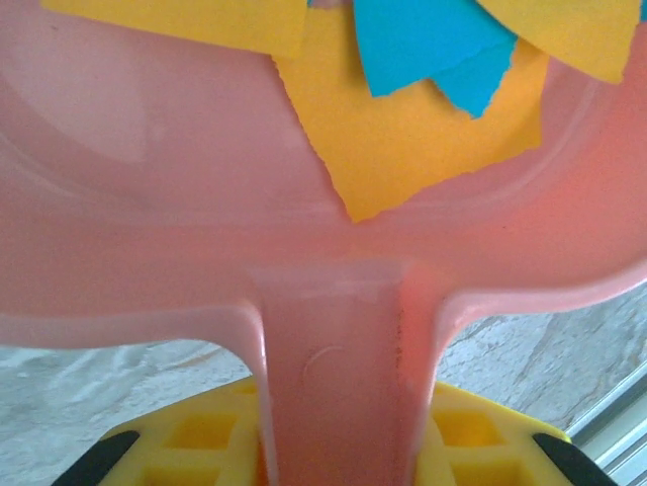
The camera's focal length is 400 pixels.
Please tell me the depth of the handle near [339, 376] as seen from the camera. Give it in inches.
2.3 inches
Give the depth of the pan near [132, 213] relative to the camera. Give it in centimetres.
8.0 centimetres
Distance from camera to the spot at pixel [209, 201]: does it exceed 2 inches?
Yes
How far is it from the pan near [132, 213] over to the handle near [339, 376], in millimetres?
53 millimetres
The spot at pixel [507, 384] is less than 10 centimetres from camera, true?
No
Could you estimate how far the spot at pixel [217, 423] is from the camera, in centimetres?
7.0 centimetres
